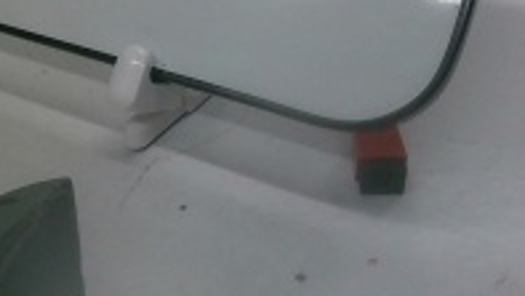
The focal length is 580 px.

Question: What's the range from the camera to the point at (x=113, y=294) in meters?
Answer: Its depth is about 0.162 m.

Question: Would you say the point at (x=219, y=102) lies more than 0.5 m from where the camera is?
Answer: no

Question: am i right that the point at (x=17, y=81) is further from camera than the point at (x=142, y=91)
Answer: yes

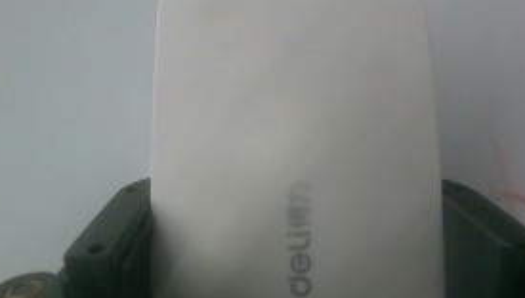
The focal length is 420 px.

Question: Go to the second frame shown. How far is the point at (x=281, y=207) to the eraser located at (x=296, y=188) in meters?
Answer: Roughly 0.005 m.

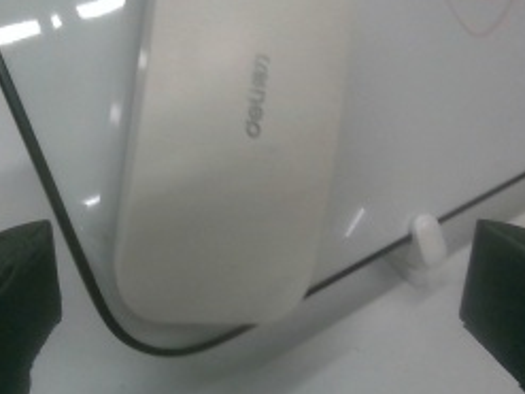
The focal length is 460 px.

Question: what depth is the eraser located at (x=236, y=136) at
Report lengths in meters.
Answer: 0.130 m, roughly.

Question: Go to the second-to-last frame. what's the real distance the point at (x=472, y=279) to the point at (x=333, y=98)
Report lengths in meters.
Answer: About 0.045 m, straight-line.

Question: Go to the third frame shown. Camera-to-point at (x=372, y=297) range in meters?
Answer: 0.209 m.

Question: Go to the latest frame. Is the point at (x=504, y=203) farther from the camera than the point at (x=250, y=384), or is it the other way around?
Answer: the point at (x=504, y=203)

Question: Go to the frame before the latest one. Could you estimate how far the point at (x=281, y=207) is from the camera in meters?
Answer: Around 0.085 m.

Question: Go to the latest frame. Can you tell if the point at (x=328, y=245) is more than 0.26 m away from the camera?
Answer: no

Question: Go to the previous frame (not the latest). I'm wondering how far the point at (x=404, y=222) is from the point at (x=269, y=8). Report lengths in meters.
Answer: Estimated: 0.055 m.

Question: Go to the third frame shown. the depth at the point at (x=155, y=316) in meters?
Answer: About 0.132 m.

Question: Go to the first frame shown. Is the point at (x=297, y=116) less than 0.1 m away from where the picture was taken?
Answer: no

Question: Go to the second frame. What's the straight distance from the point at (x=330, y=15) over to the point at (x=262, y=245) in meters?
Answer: About 0.052 m.

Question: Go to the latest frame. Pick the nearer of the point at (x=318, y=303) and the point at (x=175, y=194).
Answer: the point at (x=175, y=194)

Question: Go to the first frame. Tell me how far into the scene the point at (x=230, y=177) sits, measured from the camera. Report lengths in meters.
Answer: That's 0.195 m.

